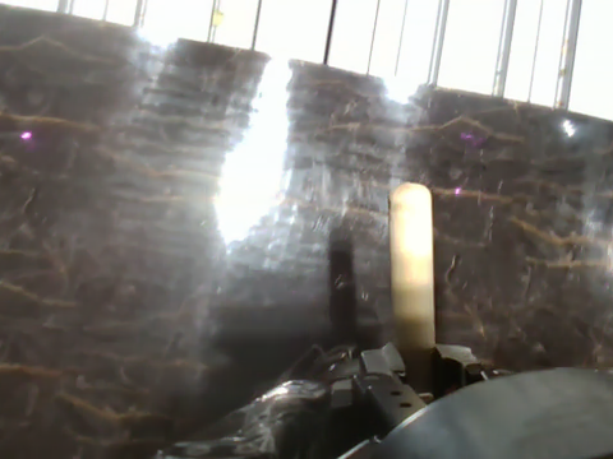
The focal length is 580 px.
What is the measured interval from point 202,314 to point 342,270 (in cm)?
9.0

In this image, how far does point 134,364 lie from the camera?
346 millimetres

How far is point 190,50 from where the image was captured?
0.356 m

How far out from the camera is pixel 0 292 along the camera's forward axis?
0.340 m

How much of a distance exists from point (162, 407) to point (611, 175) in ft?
1.057

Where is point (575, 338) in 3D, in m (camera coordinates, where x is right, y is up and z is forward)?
(0.174, -0.071, 0.373)

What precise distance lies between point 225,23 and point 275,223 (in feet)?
0.419

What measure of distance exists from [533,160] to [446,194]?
0.207 ft

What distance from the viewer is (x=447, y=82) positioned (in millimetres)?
373

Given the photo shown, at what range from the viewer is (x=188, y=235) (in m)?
0.351

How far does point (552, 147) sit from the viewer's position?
37.7 cm

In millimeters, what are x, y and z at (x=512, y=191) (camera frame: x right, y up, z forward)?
(134, 24, 373)

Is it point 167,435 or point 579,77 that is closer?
point 167,435

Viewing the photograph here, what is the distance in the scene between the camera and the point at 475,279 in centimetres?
36.8

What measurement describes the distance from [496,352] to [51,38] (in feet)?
1.093

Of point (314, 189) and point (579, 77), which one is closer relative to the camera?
point (314, 189)

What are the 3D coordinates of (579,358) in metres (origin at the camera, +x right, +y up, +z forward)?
(0.177, -0.084, 0.373)

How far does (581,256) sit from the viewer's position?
0.376 meters

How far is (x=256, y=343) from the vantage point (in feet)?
1.158

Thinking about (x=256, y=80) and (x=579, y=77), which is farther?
(x=579, y=77)

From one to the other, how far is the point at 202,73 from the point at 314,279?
14.4 centimetres
